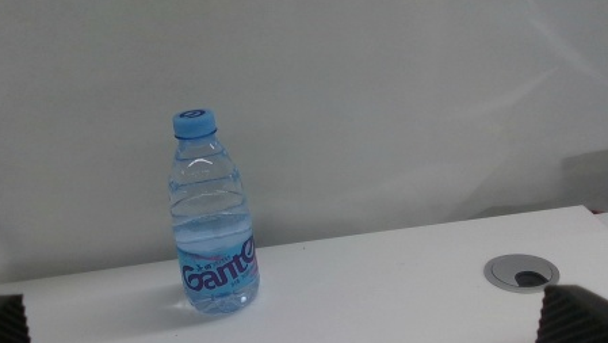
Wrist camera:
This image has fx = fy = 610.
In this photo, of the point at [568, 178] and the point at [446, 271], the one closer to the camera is the point at [446, 271].
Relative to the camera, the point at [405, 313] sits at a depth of 19.0 inches.
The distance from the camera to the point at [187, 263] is 19.4 inches.
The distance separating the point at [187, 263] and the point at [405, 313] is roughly 7.0 inches.
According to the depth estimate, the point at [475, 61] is 23.9 inches from the camera.
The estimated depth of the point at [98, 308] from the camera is 21.1 inches.
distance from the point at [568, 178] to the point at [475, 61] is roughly 6.9 inches
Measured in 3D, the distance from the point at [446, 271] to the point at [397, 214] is 4.9 inches.
